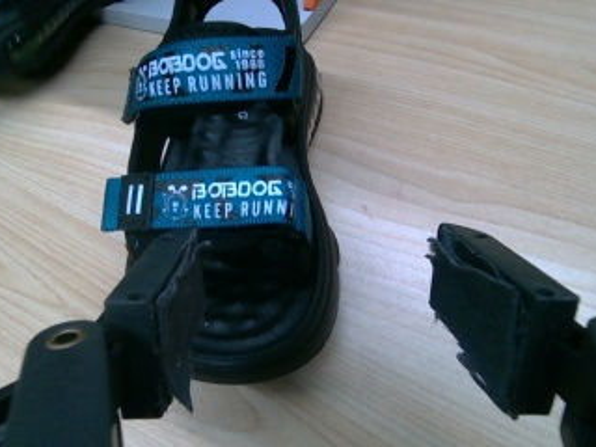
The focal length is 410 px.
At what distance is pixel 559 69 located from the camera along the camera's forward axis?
23.0 cm

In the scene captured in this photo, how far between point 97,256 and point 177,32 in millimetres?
114

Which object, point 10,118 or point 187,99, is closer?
point 187,99

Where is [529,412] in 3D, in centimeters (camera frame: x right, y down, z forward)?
(4.2, 3.5, 7.5)

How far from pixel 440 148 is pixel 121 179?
0.15m

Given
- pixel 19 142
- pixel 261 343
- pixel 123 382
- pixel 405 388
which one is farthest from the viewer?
pixel 19 142

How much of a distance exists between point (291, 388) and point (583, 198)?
0.15 metres

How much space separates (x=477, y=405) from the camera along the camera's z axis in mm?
144

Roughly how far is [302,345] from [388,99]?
0.16 metres

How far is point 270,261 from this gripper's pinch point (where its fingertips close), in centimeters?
3.3

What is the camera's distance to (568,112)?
21.3 cm

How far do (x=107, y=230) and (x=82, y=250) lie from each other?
7.2 cm

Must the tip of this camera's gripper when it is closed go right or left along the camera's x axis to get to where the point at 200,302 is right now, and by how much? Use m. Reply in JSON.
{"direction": "left", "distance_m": 0.028}

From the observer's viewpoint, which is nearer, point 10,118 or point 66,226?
point 66,226

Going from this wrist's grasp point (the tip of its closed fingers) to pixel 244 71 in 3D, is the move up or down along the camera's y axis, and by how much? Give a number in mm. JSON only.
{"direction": "up", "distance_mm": 54}

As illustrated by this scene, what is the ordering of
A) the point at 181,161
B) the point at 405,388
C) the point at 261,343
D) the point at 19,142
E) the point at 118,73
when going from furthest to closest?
the point at 118,73
the point at 19,142
the point at 181,161
the point at 405,388
the point at 261,343

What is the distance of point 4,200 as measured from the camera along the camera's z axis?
0.22 m

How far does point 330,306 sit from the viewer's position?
143mm

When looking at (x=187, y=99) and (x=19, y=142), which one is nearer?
(x=187, y=99)

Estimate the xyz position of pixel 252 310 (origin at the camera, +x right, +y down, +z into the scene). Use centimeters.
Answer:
(-1.5, 2.9, 13.6)

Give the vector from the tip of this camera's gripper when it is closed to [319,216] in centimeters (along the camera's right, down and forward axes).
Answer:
(0.4, -0.9, 5.1)

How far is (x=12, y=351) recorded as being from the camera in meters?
0.17

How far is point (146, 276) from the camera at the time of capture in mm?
75

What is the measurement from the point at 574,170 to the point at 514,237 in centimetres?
5.0

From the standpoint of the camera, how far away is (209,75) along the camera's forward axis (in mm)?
125

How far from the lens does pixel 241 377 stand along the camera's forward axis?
0.400 ft

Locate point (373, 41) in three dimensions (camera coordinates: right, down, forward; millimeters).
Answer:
(48, -116, 259)
